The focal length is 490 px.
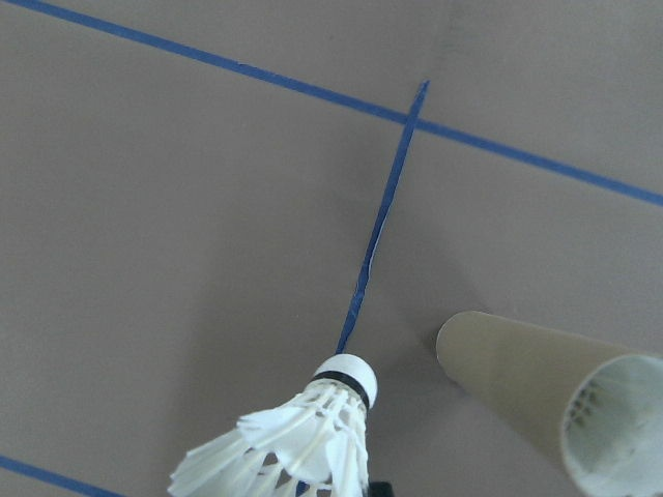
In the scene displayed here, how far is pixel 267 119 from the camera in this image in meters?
0.44

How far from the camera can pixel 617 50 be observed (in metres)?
0.45

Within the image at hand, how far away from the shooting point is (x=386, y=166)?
0.44m

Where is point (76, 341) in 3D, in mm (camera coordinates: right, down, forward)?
(-229, 75, 438)

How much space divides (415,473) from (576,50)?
16.20 inches

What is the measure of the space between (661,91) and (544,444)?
0.38 metres

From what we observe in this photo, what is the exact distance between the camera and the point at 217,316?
1.439 ft

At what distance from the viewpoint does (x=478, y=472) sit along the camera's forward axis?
1.423 ft

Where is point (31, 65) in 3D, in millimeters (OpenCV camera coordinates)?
(-273, -176, 444)

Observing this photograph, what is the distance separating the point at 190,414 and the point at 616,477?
13.19 inches

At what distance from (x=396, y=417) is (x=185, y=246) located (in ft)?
0.80

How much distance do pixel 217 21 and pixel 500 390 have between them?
1.286 feet

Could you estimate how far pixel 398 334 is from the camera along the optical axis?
0.44 meters

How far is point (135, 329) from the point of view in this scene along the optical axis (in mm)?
438

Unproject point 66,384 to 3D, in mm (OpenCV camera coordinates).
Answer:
(-237, 114, 437)

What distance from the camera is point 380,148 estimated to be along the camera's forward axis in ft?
1.45

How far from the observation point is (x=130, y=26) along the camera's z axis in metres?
0.45

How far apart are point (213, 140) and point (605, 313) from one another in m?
0.39
